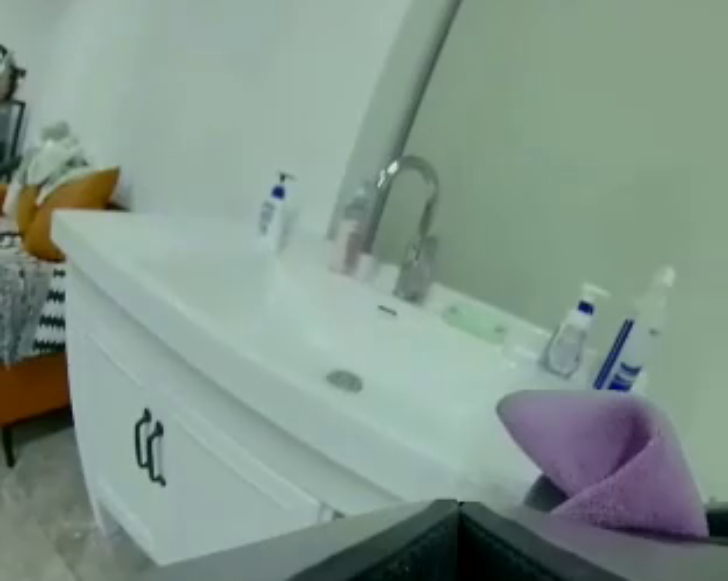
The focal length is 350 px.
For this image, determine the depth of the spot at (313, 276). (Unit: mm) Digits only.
733
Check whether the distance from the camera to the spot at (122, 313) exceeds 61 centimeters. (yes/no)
No.
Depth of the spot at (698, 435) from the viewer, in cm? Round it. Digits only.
59
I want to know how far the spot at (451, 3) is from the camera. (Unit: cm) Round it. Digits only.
84
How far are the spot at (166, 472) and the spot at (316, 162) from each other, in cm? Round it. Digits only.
73
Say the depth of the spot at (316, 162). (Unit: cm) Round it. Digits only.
88
